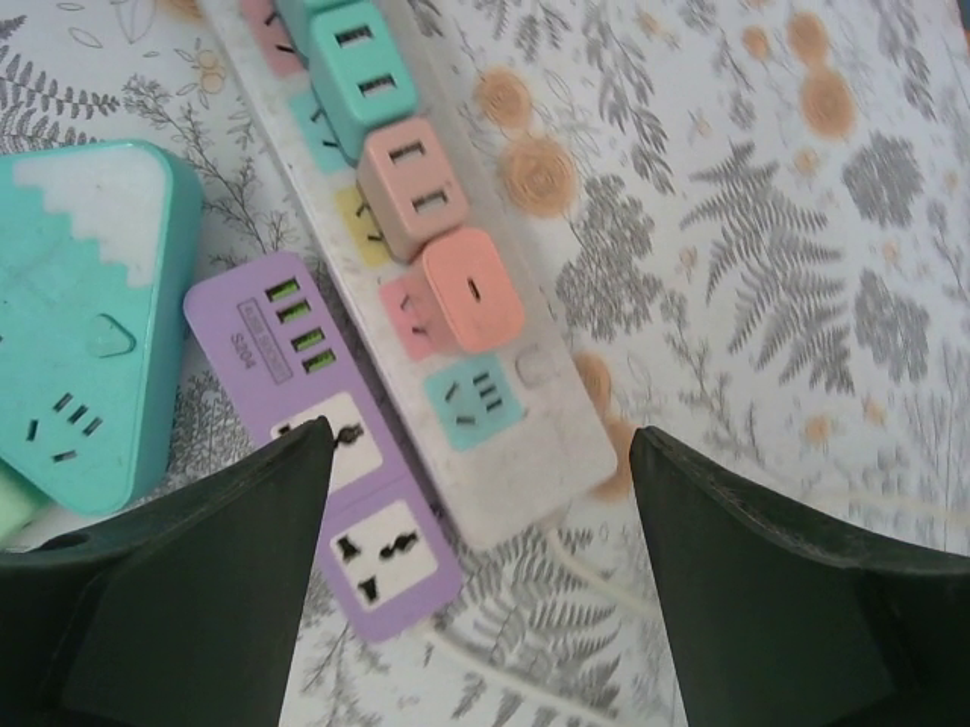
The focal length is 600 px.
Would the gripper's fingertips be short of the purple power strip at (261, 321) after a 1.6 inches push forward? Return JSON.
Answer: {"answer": true}
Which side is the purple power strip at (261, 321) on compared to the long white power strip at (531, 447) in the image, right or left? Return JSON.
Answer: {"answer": "left"}
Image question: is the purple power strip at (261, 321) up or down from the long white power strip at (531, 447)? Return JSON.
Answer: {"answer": "up"}
